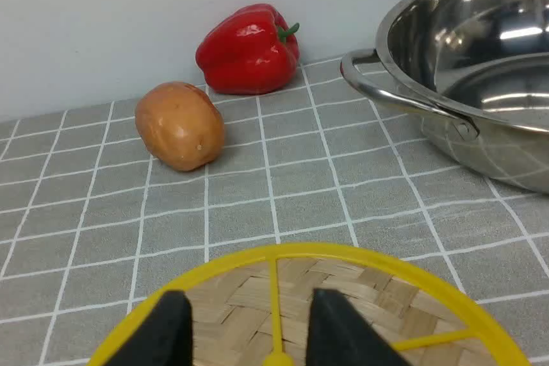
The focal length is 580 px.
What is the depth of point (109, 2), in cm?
48.1
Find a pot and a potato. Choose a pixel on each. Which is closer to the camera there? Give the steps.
Pot: at (508, 53), depth ≈ 45.7 cm
Potato: at (179, 120), depth ≈ 39.5 cm
Depths: 39.5 < 45.7
Answer: potato
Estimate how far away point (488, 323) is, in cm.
26.0
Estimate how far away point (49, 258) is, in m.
0.365
